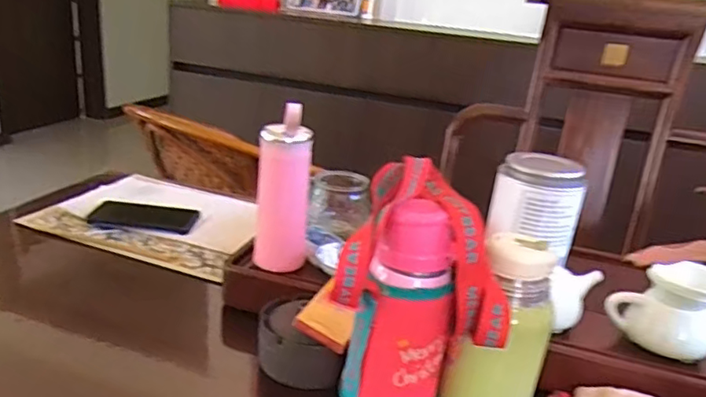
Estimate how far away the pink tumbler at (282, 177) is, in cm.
69.7
